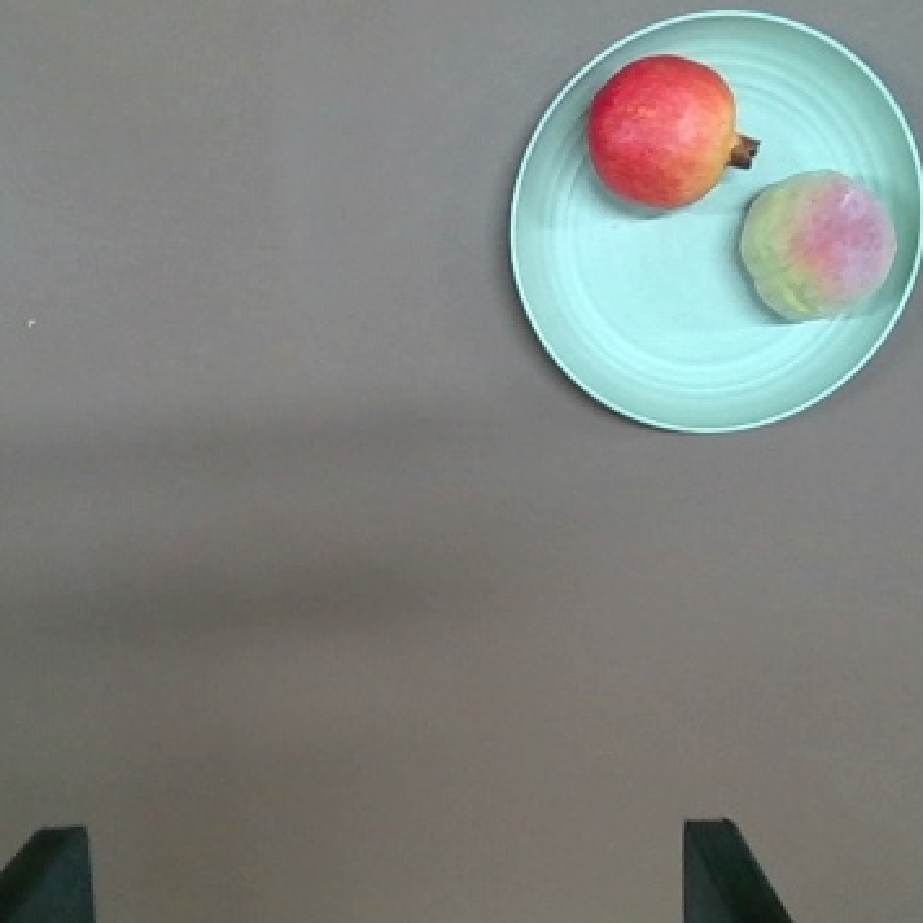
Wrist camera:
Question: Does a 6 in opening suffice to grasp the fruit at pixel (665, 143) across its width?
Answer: Yep

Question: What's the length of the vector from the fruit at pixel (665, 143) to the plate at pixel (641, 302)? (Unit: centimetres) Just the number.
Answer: 10.3

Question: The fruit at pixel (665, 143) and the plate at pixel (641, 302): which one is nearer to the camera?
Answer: fruit

